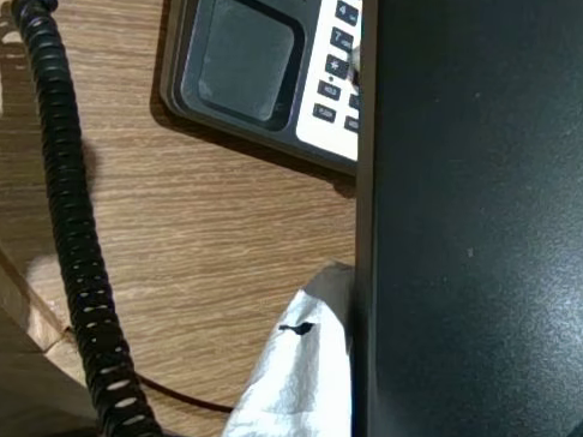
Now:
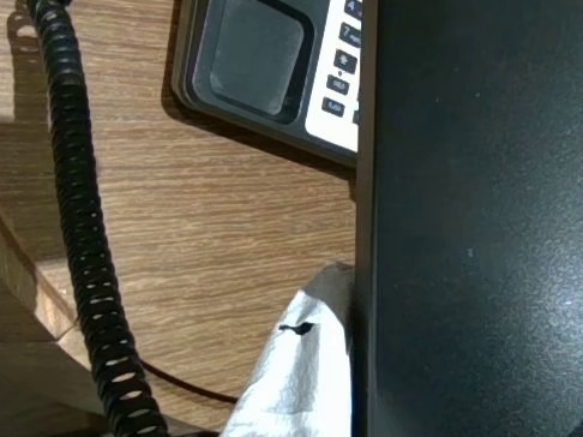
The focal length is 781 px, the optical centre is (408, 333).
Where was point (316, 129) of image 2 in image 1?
[307, 135]
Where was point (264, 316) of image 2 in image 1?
[256, 323]
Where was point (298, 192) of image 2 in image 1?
[289, 198]
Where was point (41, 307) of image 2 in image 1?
[29, 319]
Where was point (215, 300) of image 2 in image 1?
[205, 309]
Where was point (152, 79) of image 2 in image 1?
[141, 87]
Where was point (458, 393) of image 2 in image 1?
moved
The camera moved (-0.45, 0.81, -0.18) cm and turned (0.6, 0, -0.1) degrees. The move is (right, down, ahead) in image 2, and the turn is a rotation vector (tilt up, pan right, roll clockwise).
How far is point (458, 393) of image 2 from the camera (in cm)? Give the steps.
Same point in image 1: it moved, so can't triangulate
Depth by eye ≈ 9.4 cm
